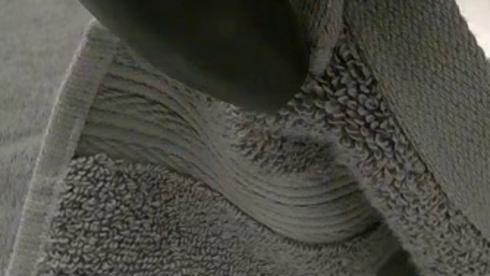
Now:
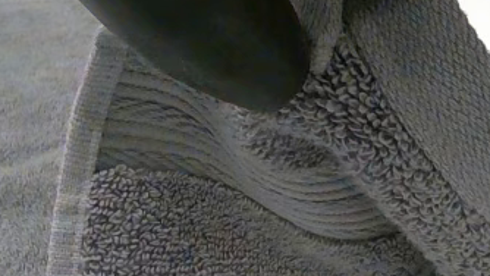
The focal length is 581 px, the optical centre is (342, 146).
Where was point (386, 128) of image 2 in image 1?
moved
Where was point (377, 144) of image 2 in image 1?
moved
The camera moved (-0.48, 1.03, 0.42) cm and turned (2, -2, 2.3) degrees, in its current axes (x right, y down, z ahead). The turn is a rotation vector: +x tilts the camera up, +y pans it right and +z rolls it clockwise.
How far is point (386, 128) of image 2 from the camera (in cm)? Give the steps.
In image 1: it moved, so can't triangulate
Depth: about 12.6 cm
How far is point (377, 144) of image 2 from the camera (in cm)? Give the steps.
In image 1: it moved, so can't triangulate
Depth: about 12.8 cm
